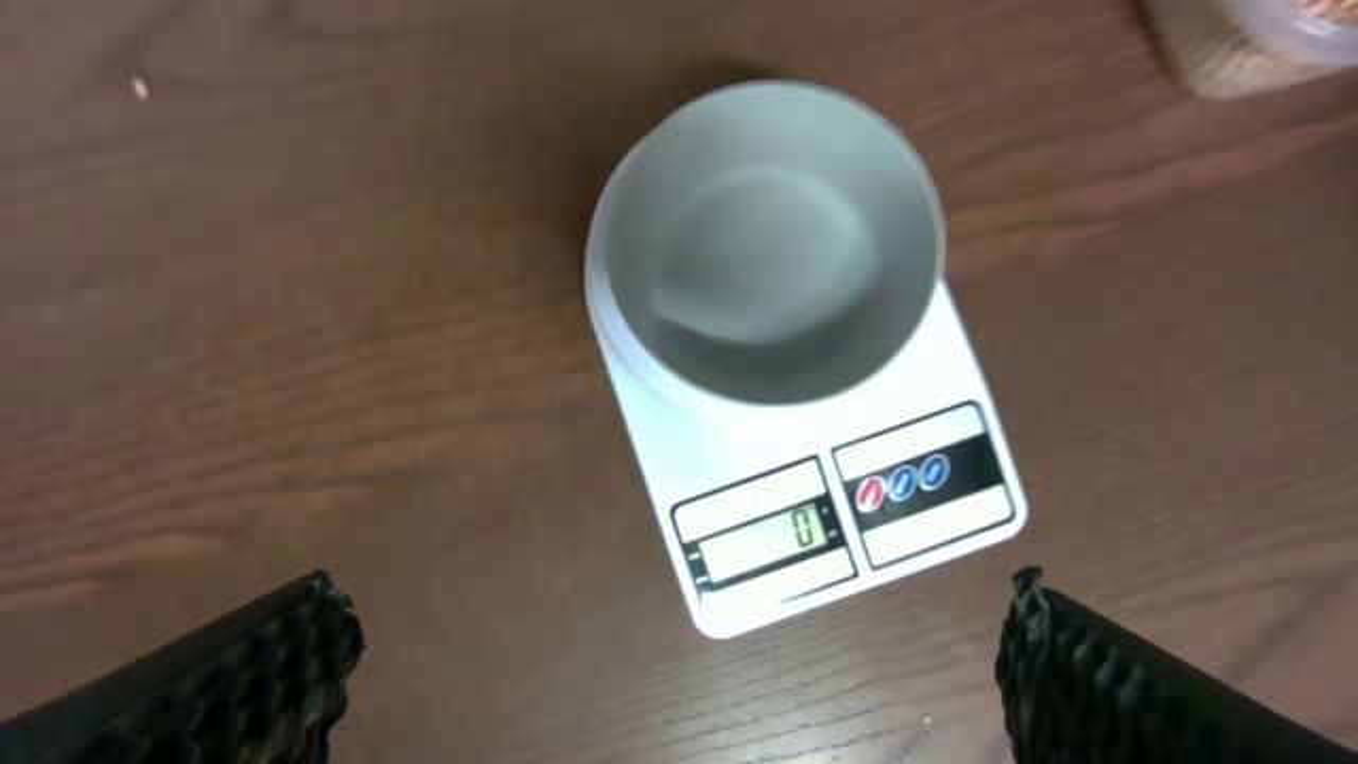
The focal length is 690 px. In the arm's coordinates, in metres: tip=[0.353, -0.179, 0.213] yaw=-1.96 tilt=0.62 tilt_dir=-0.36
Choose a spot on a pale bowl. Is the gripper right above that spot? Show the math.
Pale bowl: pixel (769, 251)
Spot straight below the gripper: (689, 539)
Offset right in the picture: about 0.031 m
Offset up in the picture: about 0.119 m
Picture right, in the arm's axes = (cos(yaw), sin(yaw)) = (cos(-1.96), sin(-1.96)) = (-0.379, -0.925)
Picture up, in the arm's axes = (-sin(yaw), cos(yaw)) = (0.925, -0.379)
Move = offset right * picture right + offset up * picture up = 0.031 * (-0.379, -0.925) + 0.119 * (0.925, -0.379) = (0.098, -0.074) m
Target = tip + move = (0.353, -0.179) + (0.098, -0.074) = (0.451, -0.253) m
Length of the move = sqrt(0.098^2 + (-0.074)^2) = 0.123 m
Lined up (within 0.02 m)? 0.123 >= 0.02, so no
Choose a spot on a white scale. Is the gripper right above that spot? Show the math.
White scale: pixel (915, 537)
Spot straight below the gripper: (689, 539)
Offset right in the picture: about 0.096 m
Offset up in the picture: about 0.001 m
Picture right, in the arm's axes = (cos(yaw), sin(yaw)) = (cos(-1.96), sin(-1.96)) = (-0.379, -0.925)
Picture up, in the arm's axes = (-sin(yaw), cos(yaw)) = (0.925, -0.379)
Move = offset right * picture right + offset up * picture up = 0.096 * (-0.379, -0.925) + 0.001 * (0.925, -0.379) = (-0.035, -0.089) m
Target = tip + move = (0.353, -0.179) + (-0.035, -0.089) = (0.318, -0.268) m
Length of the move = sqrt((-0.035)^2 + (-0.089)^2) = 0.096 m
Lined up (within 0.02 m)? 0.096 >= 0.02, so no
